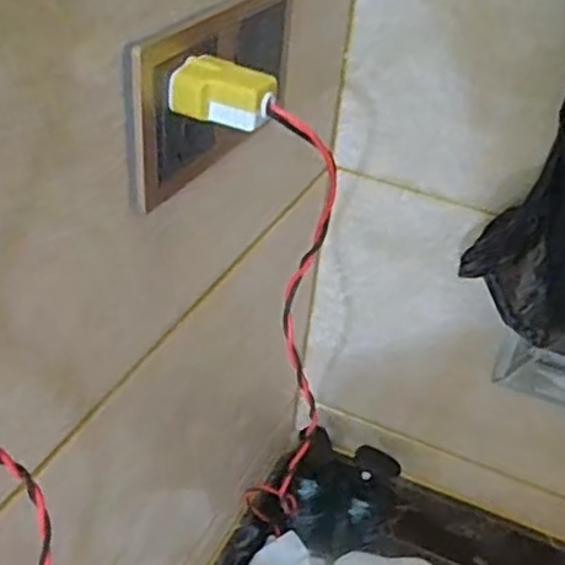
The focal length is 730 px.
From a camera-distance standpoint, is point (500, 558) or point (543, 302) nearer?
point (543, 302)

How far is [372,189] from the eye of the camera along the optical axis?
686 millimetres

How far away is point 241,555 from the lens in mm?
872

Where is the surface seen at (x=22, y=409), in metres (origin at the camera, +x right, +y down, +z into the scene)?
(-0.128, 0.063, 0.355)

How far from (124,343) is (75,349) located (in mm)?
50

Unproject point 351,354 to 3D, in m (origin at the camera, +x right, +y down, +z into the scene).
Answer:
(0.078, 0.082, 0.810)

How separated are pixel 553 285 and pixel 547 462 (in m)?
0.265

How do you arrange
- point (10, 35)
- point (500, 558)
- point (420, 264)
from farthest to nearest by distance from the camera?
point (500, 558) > point (420, 264) > point (10, 35)

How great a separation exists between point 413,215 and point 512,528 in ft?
1.322

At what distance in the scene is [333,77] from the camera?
64.1 centimetres

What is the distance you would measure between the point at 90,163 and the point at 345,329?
48.1 cm

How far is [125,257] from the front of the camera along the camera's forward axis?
405 mm

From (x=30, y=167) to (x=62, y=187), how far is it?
2.5cm

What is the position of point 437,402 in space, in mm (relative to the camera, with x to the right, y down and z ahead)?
(176, 136, 810)

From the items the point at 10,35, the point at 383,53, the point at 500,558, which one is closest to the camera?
the point at 10,35

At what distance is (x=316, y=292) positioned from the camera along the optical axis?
77.4cm

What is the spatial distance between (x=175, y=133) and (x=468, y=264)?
31.7cm

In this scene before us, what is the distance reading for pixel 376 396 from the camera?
82.9 centimetres

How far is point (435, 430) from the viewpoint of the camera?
826 millimetres

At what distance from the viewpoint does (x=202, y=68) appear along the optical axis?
0.374 metres

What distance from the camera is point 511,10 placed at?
1.830 ft

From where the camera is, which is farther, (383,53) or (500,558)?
(500,558)
